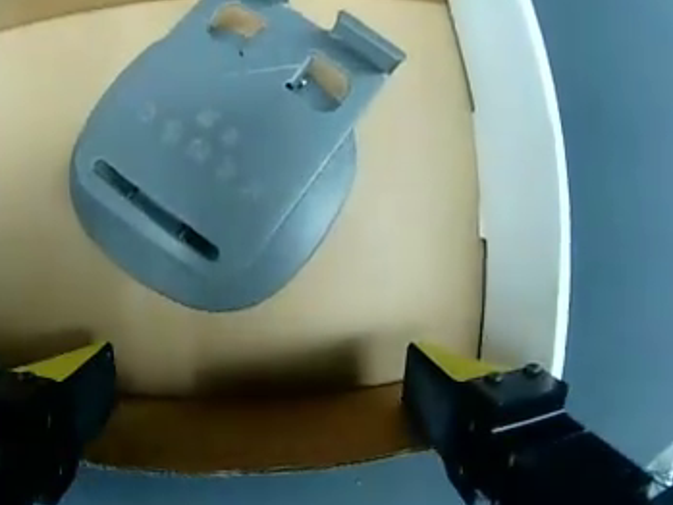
Q: Depth comparison between point (x=417, y=286) and the grey metal phone stand at (x=213, y=168): which is farther?
a: the grey metal phone stand at (x=213, y=168) b: point (x=417, y=286)
A: b
Q: Give the 3D distance separating point (x=280, y=272) and the grey metal phone stand at (x=213, y=168).
a: 16.1 cm b: 6.1 cm c: 3.7 cm d: 9.9 cm
A: c
Q: What depth would a depth sensor at the camera report for point (x=369, y=209)?
a: 13.3 cm b: 7.2 cm
A: a
Q: What depth would a depth sensor at the camera report for point (x=558, y=33)?
a: 8.3 cm b: 14.8 cm
A: b
Q: Estimate the true distance between point (x=261, y=189) and point (x=369, y=209).
a: 4.0 cm b: 2.7 cm c: 1.3 cm d: 1.9 cm
A: a
